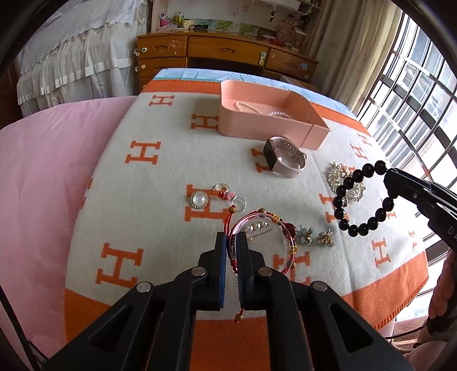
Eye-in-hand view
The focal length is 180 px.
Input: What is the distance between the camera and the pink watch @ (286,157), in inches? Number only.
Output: 9.8
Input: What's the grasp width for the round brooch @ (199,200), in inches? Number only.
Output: 0.7
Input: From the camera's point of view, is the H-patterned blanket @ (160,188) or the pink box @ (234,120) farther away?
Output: pink box
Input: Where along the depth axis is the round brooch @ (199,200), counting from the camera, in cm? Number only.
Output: 18.5
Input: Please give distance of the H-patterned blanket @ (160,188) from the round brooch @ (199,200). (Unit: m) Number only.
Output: 0.048
